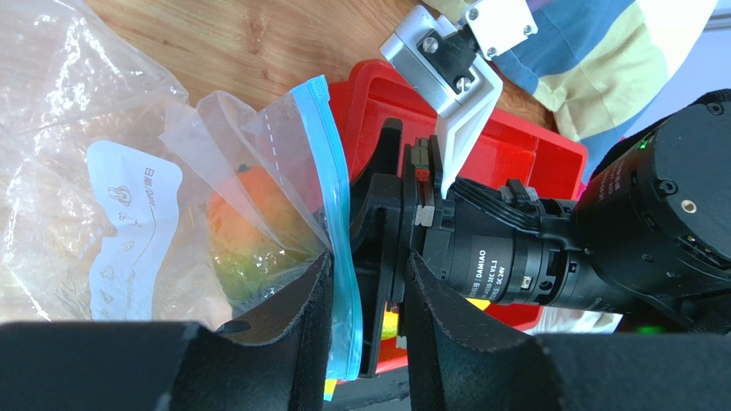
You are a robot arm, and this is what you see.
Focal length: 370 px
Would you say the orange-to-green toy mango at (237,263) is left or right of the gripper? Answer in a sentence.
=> Measured against the claw, the orange-to-green toy mango at (237,263) lies left.
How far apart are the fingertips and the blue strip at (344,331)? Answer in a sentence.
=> Distance from the claw tips to the blue strip at (344,331) is estimated at 0.032 m.
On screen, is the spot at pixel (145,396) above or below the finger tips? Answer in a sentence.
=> The spot at pixel (145,396) appears below the finger tips in the picture.
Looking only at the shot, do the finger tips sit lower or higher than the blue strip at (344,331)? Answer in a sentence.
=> In the shot, the finger tips appear higher than the blue strip at (344,331).
